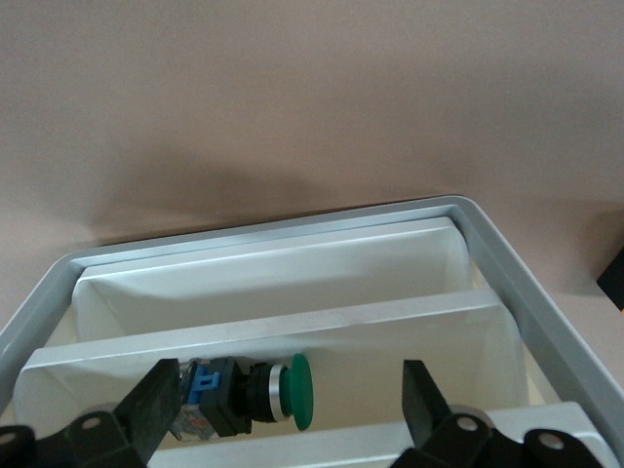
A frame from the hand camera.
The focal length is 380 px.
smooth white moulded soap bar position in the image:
no smooth white moulded soap bar in this image
drawer in view:
Y
